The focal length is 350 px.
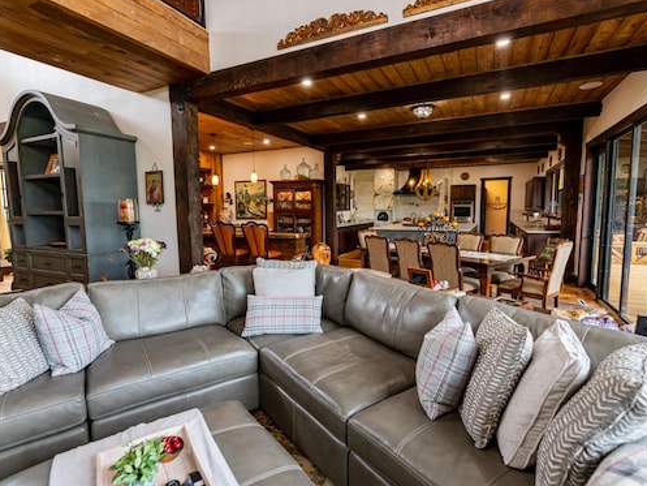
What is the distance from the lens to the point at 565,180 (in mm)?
5669

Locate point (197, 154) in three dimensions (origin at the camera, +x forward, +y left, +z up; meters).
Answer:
(4.24, 1.50, 1.05)

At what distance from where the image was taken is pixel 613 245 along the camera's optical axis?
13.9 feet

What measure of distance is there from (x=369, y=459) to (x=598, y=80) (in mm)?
4625

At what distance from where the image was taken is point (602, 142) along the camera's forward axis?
15.0ft

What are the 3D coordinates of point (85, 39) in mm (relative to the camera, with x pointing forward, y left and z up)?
(3025, 2009, 1714)

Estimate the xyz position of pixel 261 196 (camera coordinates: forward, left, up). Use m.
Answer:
(8.44, 1.48, 1.11)

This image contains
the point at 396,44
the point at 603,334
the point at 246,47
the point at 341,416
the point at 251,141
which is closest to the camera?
the point at 603,334

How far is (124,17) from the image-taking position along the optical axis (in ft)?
9.64

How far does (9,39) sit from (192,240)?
7.73ft

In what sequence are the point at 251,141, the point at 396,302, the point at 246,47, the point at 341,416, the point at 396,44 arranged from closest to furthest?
the point at 341,416, the point at 396,302, the point at 396,44, the point at 246,47, the point at 251,141

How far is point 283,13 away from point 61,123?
8.90 ft

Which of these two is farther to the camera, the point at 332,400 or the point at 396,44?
the point at 396,44

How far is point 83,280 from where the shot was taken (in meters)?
4.17

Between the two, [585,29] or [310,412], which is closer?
[310,412]

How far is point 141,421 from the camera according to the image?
198 centimetres

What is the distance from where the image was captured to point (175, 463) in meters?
1.23

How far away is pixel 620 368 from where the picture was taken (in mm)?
932

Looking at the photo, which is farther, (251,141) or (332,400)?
(251,141)

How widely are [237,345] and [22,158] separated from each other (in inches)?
170

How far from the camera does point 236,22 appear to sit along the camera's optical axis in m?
3.62

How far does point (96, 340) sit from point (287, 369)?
1.17 meters

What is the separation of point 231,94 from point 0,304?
275 cm
